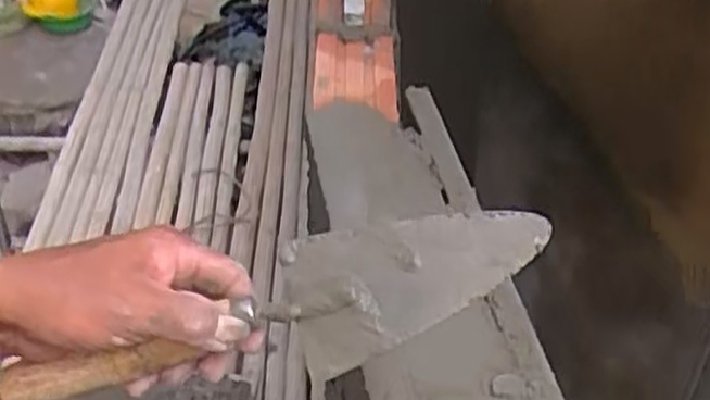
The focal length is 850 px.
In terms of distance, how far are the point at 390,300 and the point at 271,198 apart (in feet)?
6.351

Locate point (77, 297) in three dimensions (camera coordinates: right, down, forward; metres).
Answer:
(-0.135, 0.048, 0.429)

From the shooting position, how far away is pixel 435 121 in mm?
876

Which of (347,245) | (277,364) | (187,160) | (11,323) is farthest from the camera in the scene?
(187,160)

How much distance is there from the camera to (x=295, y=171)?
228.2 centimetres

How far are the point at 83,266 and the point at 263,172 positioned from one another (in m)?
2.006

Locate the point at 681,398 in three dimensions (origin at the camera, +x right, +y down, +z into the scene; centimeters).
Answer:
(62.8, 38.1, 158.3)

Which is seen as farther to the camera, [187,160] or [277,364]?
[187,160]

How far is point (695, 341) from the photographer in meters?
1.494

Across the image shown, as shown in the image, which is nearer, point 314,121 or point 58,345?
point 58,345

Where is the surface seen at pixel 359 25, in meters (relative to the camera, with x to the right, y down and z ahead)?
(0.008, -0.211, 1.053)

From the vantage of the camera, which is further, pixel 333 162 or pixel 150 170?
pixel 150 170

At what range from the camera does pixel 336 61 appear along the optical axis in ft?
3.193

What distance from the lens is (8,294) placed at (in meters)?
0.431

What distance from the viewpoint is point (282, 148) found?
7.707 ft

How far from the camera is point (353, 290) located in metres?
0.494

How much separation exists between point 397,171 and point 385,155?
0.072ft

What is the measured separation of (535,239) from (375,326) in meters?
0.105

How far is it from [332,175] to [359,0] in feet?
0.949

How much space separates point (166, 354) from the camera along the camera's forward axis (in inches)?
18.38

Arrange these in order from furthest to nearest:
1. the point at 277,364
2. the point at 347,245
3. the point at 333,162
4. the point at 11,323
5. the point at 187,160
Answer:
1. the point at 187,160
2. the point at 277,364
3. the point at 333,162
4. the point at 347,245
5. the point at 11,323

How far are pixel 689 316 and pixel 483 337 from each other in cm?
97.8

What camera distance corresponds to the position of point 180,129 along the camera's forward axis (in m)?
2.691
